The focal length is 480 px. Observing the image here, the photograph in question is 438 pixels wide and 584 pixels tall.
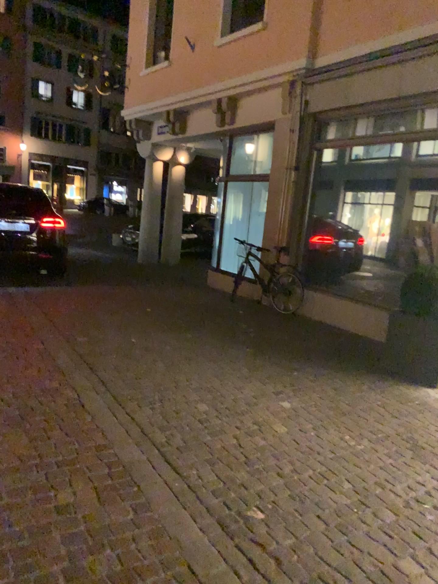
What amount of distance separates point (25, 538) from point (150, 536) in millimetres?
527

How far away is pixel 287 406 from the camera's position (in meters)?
3.68

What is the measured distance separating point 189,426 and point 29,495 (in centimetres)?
117

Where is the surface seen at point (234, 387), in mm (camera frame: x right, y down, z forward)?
(139, 846, 3988)

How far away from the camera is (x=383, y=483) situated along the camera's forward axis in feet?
8.85

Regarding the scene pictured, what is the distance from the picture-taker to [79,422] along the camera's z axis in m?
3.17

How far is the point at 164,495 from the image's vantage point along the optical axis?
2459mm

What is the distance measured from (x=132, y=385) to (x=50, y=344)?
1.33 m

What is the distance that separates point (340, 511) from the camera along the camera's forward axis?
242 cm

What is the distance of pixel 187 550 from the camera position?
207 cm

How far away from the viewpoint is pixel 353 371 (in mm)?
4578

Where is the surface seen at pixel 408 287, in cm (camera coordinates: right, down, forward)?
(180, 2, 457)

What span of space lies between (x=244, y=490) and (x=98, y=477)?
2.55ft

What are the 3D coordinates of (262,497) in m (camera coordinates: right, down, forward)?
(0.23, 1.10, 2.50)

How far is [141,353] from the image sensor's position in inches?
186

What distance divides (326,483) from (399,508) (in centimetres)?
39

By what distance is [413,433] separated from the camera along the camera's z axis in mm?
3365
